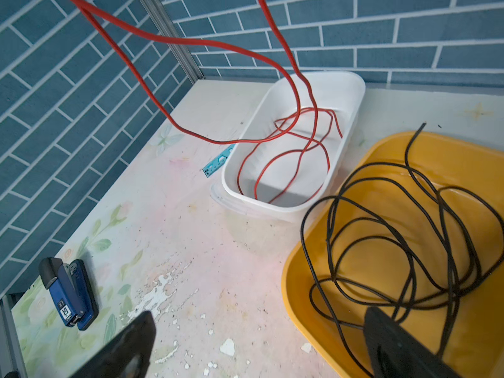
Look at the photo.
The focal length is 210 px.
side shift to align with the white tub at 335,88: right 0.139 m
vertical fingertip jog to the white tub at 335,88 in wrist frame: up 0.080 m
forward distance from the jaw tips along the tool axis to the white tub at 335,88: 0.339 m
